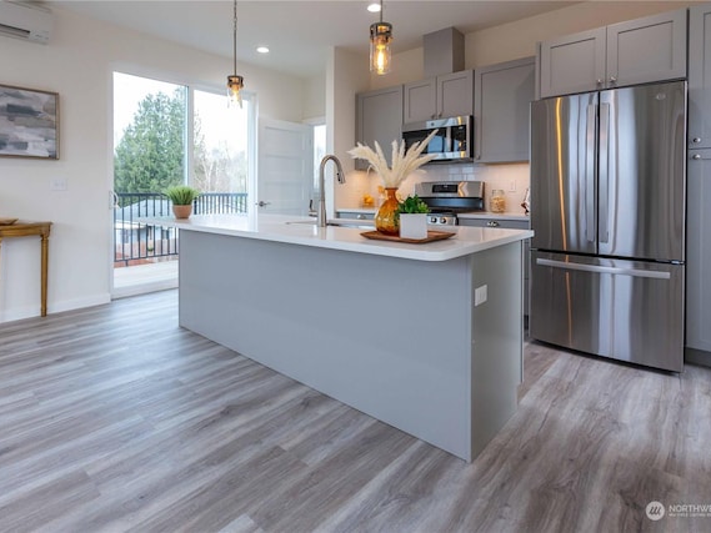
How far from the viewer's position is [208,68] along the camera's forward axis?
5.38 m

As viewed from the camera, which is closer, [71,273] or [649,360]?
[649,360]

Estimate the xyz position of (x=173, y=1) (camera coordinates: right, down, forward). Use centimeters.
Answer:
(-161, -234, 393)

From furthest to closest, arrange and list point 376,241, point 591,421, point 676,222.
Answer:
point 676,222, point 591,421, point 376,241

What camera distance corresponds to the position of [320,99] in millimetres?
6411

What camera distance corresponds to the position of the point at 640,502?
171cm

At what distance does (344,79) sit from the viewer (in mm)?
5280

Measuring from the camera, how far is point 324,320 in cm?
256

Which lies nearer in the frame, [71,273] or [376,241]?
[376,241]

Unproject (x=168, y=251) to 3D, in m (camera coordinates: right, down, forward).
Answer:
(-2.59, -0.21, 6.16)

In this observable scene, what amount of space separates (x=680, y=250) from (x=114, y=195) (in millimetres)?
4931

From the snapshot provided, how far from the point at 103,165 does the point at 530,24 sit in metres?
4.42

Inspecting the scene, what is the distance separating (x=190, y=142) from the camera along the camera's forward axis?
535 centimetres

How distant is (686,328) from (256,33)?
4589 mm

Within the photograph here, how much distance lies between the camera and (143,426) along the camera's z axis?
7.19ft

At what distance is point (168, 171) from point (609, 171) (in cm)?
447

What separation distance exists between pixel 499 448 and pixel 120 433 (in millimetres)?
1770

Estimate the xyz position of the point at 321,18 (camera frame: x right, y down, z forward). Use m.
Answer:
(-0.32, -2.35, 4.27)

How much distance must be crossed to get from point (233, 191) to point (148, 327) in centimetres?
271

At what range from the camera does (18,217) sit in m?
3.97

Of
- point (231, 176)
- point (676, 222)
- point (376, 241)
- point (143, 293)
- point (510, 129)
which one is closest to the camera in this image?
point (376, 241)

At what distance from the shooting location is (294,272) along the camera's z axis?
2.71m

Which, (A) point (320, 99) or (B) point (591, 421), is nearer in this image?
(B) point (591, 421)
